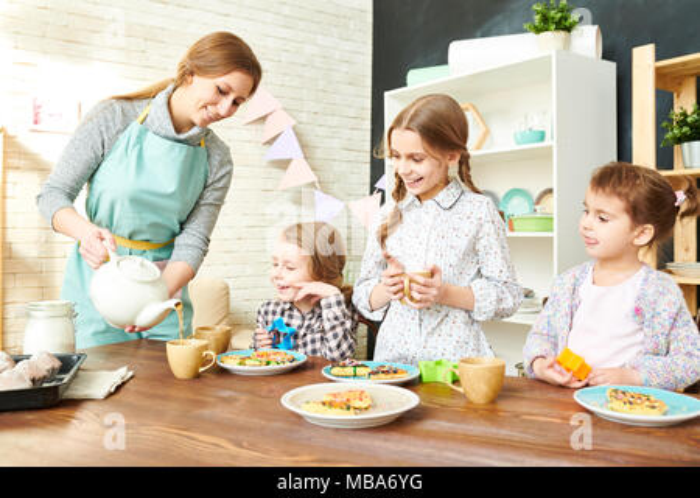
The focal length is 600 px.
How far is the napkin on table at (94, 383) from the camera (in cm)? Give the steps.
Edge pixels: (62, 397), (133, 371)
Real size ~ 15.4 cm
Apparent size = sqrt((133 - 62)**2 + (397 - 371)**2) = 76 px
Distance from the camera = focal length * real size / apparent size = 600 * 15.4 / 76 = 121.6 cm
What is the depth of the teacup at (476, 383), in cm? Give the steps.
Edge pixels: (448, 384), (503, 384)
Real size ~ 9.9 cm
Apparent size = 503 - 448 = 55 px
Distance from the camera = focal length * real size / apparent size = 600 * 9.9 / 55 = 108.0 cm
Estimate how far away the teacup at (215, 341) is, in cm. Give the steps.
Edge pixels: (193, 336), (231, 336)
Real size ~ 9.9 cm
Apparent size = 231 - 193 = 38 px
Distance from the camera = focal length * real size / apparent size = 600 * 9.9 / 38 = 156.3 cm
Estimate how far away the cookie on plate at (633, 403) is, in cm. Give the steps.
Edge pixels: (607, 398), (667, 407)
Real size ~ 10.0 cm
Apparent size = sqrt((667 - 607)**2 + (407 - 398)**2) = 61 px
Distance from the camera = focal length * real size / apparent size = 600 * 10.0 / 61 = 98.4 cm
